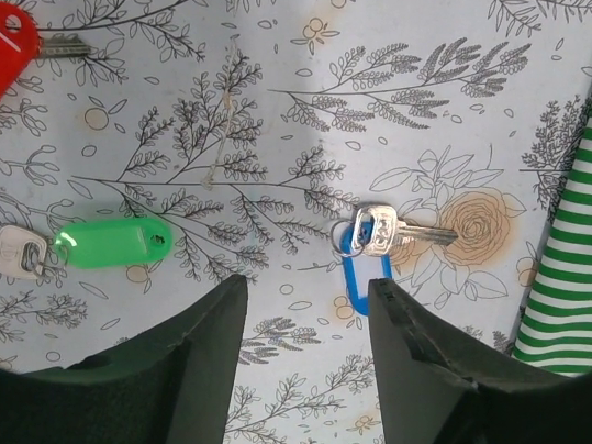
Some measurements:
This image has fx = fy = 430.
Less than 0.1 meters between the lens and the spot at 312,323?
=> Nope
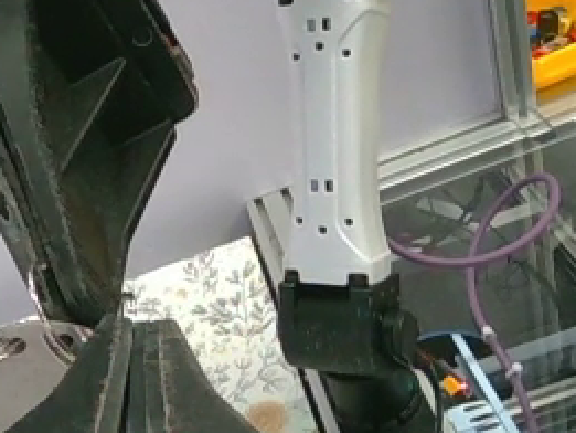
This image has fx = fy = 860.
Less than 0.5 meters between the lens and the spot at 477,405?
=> Nope
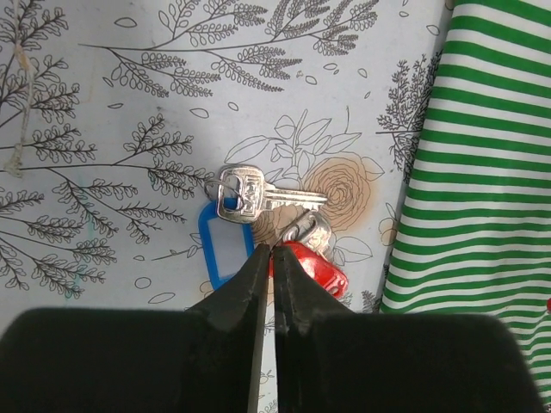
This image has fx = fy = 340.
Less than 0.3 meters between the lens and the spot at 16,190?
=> Yep
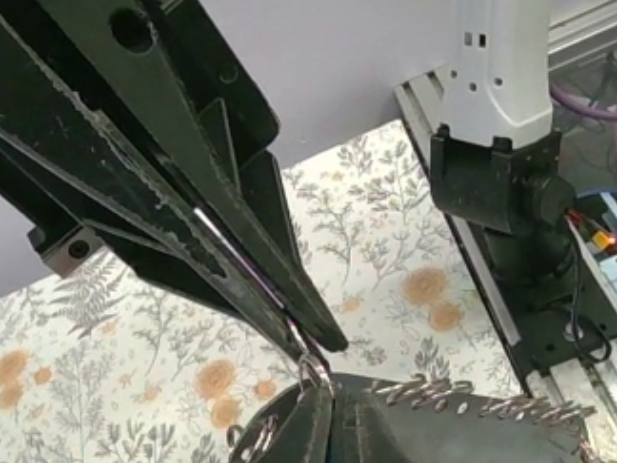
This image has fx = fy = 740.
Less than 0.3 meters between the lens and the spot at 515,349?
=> Nope
